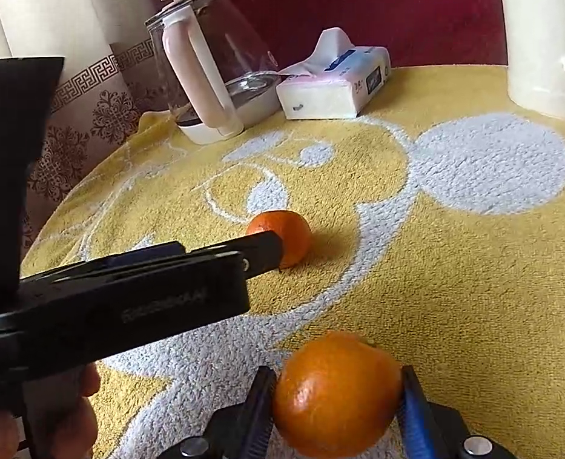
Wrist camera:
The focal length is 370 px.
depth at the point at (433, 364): 0.147 m.
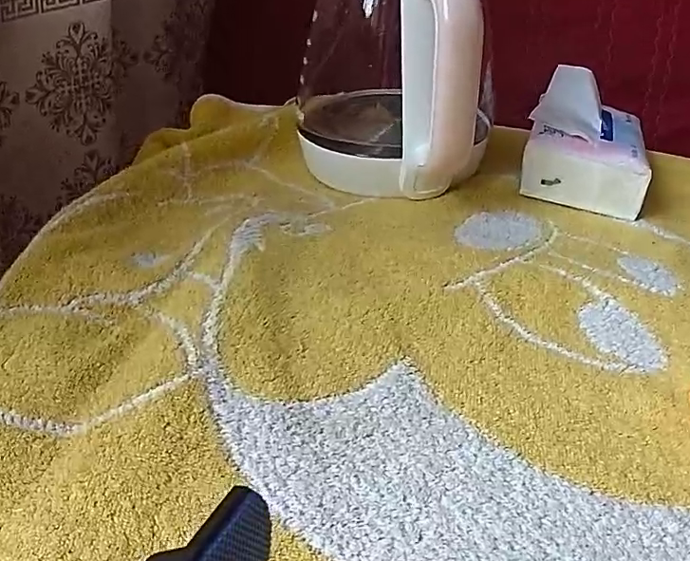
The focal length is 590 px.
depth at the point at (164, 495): 0.203 m.
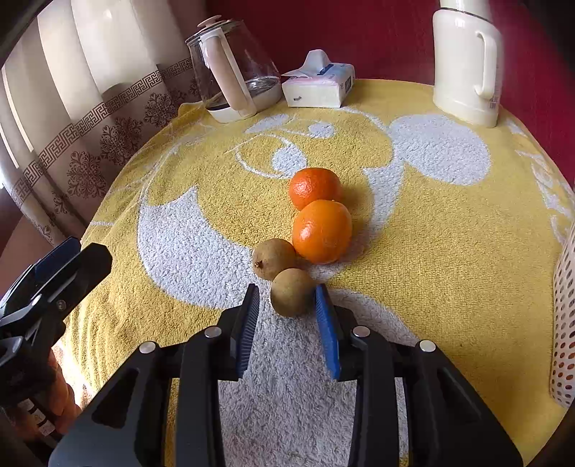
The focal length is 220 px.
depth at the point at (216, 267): 0.166 m.
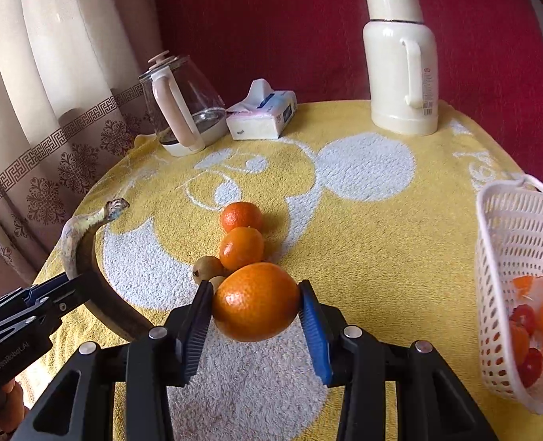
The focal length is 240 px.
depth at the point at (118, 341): 0.177 m.
